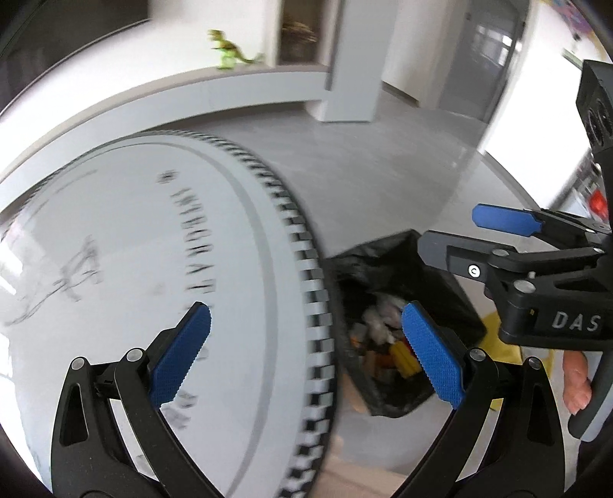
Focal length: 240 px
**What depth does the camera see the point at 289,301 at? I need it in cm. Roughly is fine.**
20

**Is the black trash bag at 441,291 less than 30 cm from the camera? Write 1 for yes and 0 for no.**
0

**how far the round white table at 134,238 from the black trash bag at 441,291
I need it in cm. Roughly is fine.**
62

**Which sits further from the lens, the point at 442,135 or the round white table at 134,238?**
point at 442,135

